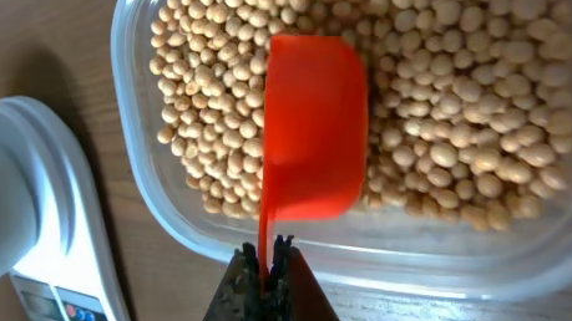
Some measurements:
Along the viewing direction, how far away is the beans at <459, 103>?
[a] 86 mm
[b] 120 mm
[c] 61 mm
[b]
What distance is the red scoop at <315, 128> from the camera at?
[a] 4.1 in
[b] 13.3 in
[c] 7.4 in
[a]
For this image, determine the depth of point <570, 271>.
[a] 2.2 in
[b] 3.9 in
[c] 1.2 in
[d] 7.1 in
[b]
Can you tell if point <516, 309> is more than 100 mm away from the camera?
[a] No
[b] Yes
[b]
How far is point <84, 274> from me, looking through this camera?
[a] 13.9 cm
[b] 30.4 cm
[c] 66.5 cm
[b]
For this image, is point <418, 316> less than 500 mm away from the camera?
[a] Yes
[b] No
[a]
